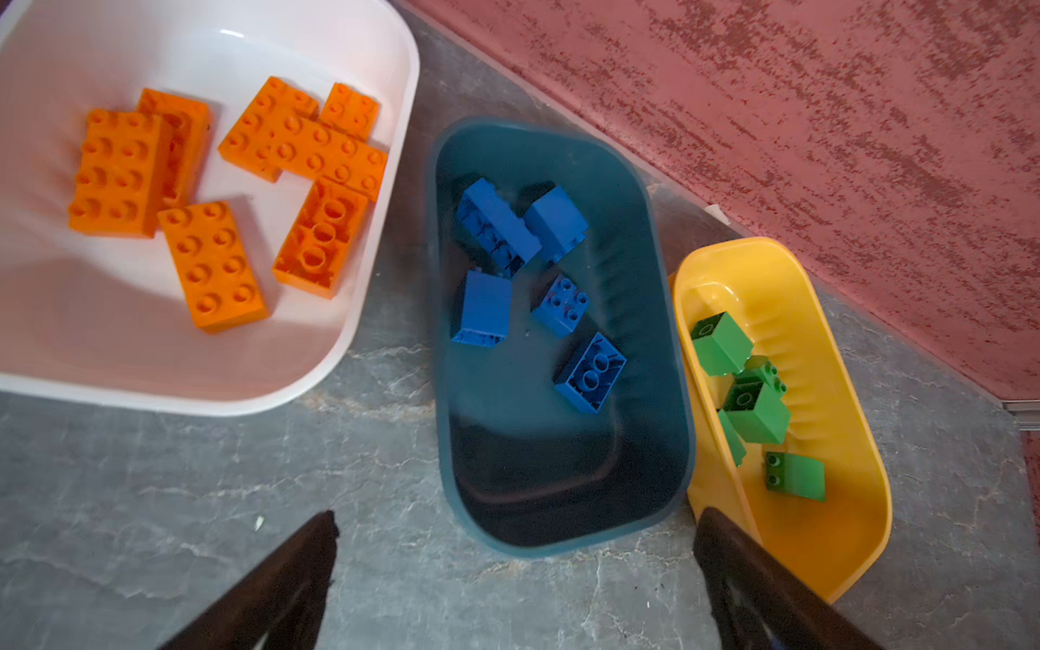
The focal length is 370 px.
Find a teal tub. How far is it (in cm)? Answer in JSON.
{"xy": [563, 483], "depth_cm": 26.1}
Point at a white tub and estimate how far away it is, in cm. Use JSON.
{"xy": [112, 360], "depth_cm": 18.9}
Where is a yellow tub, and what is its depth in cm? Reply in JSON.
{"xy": [833, 546], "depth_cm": 28.8}
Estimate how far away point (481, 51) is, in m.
0.353
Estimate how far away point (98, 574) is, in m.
0.173
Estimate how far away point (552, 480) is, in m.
0.260
